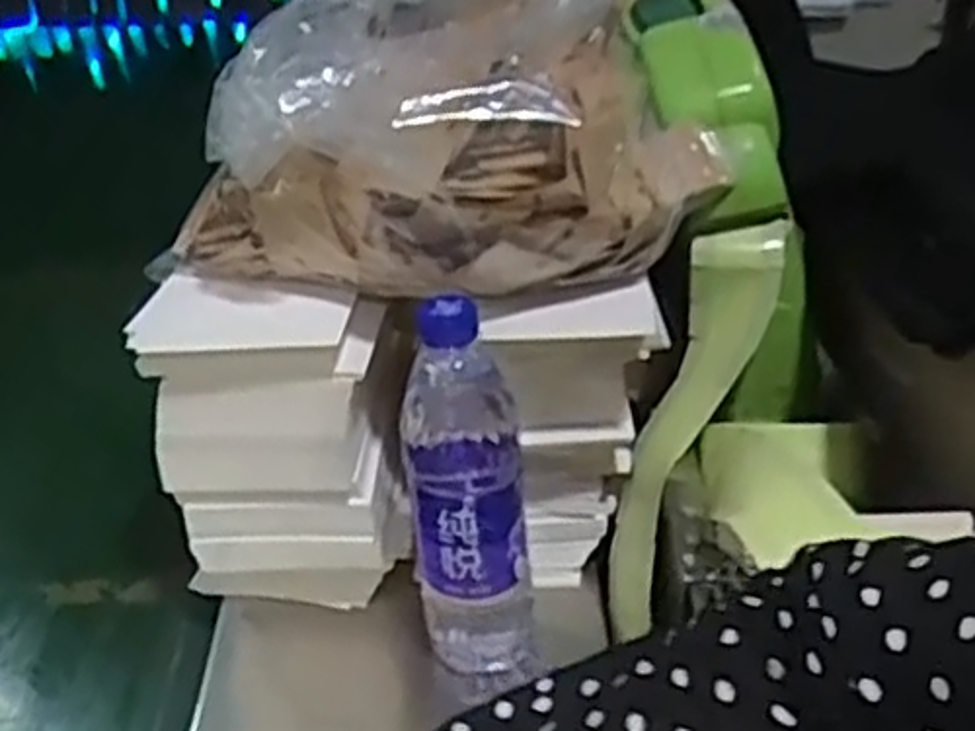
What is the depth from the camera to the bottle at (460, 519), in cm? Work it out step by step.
Opposite edges: (445, 295), (489, 694)
Physical span parallel to the image plane: about 21.8 cm
Span in pixels = sqrt((489 - 445)^2 + (694 - 295)^2) = 401 px
Focal length: about 1180 px
Distance = focal length * physical span / span in pixels = 1180 * 21.8 / 401 = 64.1 cm
